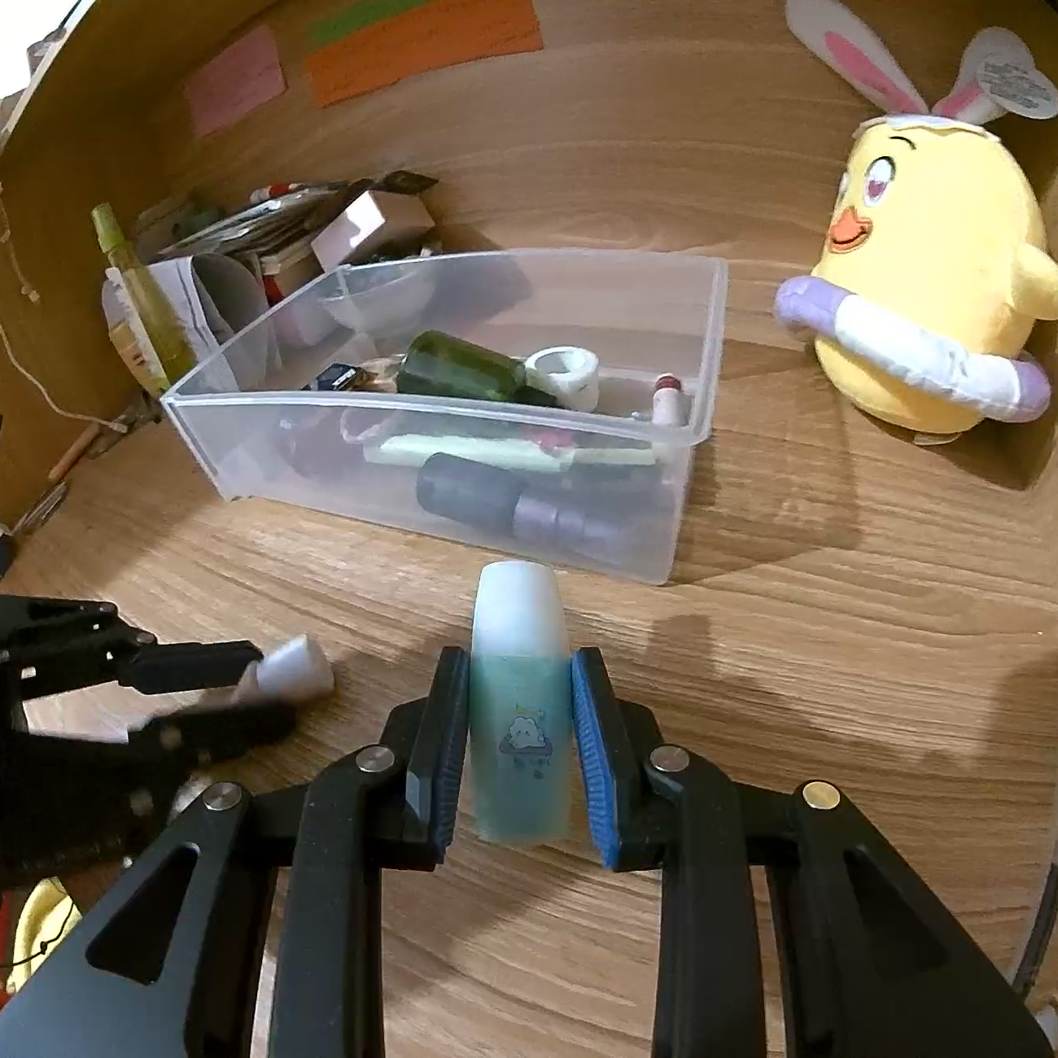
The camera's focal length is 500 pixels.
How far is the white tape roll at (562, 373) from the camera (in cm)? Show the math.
Real size ≈ 3.4 cm
Opposite edges: (527, 377), (597, 379)
Size in the image = √((597 - 527)² + (379 - 377)²) = 70 px
Distance from the camera = focal length · real size / size in the image = 500 · 3.4 / 70 = 24.3 cm
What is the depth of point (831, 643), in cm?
15.1
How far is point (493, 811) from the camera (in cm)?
10.2
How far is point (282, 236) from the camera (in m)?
0.308
